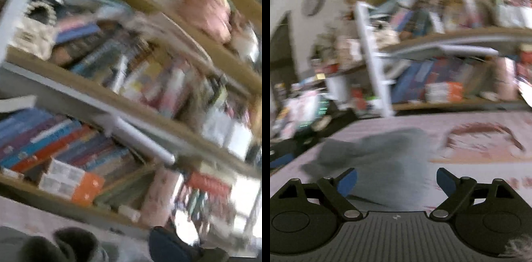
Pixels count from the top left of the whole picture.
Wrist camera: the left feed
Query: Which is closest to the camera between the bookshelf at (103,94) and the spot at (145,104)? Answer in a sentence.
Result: Of the bookshelf at (103,94) and the spot at (145,104), the shallower in depth is the bookshelf at (103,94).
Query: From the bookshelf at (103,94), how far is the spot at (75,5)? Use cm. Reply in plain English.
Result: Straight-line distance, the bookshelf at (103,94) to the spot at (75,5): 25.3 centimetres.
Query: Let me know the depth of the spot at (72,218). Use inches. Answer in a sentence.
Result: The camera sees the spot at (72,218) at a depth of 28.8 inches.
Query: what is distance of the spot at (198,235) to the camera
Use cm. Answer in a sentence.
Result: From where the picture was taken, the spot at (198,235) is about 83.6 centimetres away.
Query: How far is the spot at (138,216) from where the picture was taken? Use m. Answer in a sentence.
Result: The camera sees the spot at (138,216) at a depth of 0.783 metres.
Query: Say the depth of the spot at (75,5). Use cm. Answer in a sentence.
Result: From the viewpoint of this photo, the spot at (75,5) is 70.9 centimetres away.
